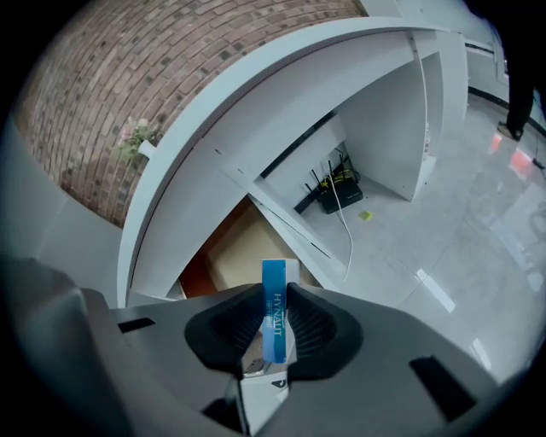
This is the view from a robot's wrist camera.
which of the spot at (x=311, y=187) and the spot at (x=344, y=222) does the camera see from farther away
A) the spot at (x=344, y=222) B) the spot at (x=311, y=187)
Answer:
B
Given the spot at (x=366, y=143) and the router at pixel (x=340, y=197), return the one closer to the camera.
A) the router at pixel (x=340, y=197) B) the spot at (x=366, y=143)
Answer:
B
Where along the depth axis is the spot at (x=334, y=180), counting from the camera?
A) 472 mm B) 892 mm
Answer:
B
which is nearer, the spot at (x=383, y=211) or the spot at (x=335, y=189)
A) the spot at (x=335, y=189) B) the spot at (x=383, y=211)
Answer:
B
